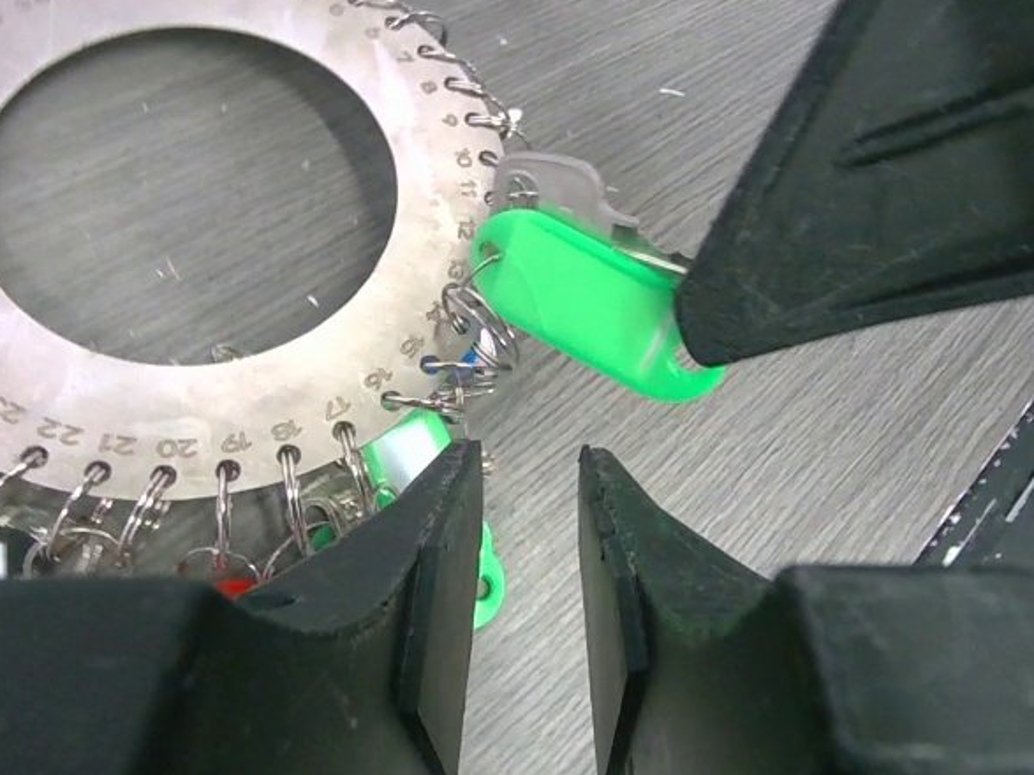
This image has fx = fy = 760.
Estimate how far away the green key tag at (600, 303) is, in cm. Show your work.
Real size ≈ 2.0 cm
Edge pixels: (574, 356), (626, 254)
Size in pixels = √((626 − 574)² + (356 − 254)²) = 114 px
Distance from the camera = focal length × real size / size in pixels = 760 × 2.0 / 114 = 13.3 cm
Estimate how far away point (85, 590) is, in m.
0.03
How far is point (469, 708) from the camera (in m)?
0.18
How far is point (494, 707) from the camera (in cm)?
18.2
